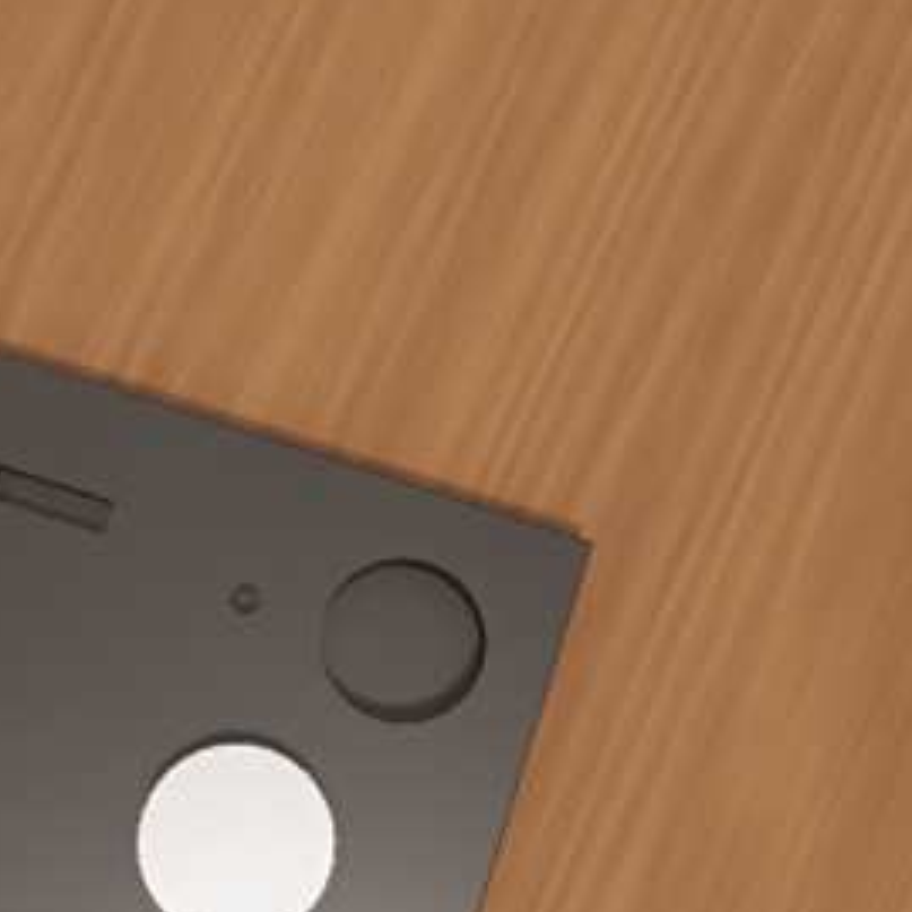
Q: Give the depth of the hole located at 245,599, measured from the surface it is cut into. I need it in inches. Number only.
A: 0.2
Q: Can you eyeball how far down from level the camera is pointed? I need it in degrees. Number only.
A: 78
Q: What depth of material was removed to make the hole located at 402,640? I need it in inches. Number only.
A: 0.5
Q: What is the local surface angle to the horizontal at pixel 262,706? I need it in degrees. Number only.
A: 0
